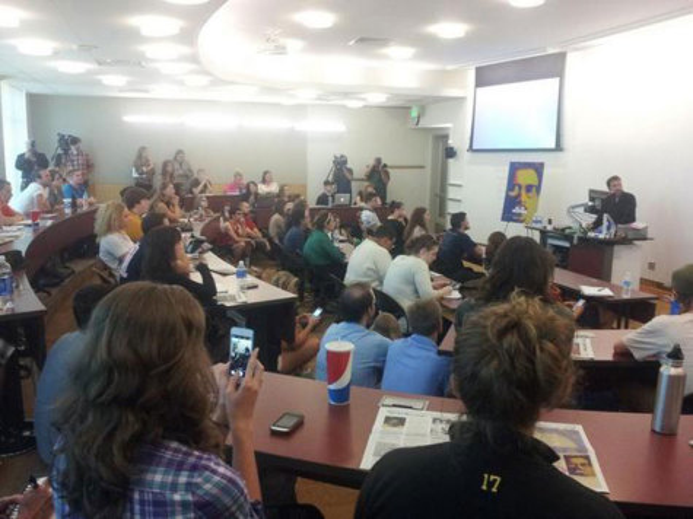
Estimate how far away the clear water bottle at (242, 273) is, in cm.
462.1
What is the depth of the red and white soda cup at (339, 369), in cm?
202.4
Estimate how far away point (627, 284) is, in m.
4.555
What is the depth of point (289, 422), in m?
1.876
